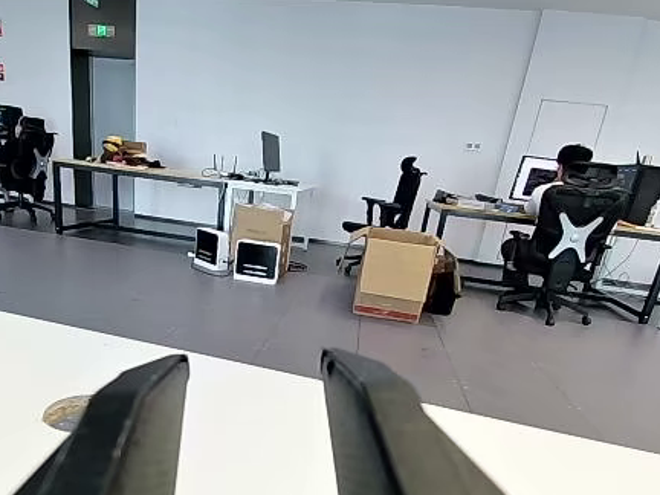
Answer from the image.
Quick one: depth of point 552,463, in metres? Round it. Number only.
0.40

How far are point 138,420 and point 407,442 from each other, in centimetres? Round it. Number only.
4

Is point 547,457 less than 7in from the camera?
no

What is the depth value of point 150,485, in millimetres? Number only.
65

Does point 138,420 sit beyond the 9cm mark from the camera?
no

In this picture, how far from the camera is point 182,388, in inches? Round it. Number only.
3

